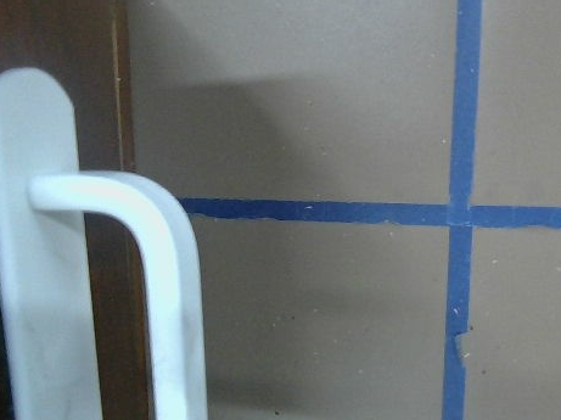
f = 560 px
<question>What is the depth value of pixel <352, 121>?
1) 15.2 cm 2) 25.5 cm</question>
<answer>2)</answer>
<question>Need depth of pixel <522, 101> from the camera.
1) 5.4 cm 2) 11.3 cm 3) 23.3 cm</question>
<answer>3)</answer>
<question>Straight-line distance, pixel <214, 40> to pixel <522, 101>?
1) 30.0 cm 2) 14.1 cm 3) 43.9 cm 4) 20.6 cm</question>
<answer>2)</answer>
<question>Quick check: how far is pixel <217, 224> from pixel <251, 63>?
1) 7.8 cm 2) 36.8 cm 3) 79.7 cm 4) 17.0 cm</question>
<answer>1)</answer>
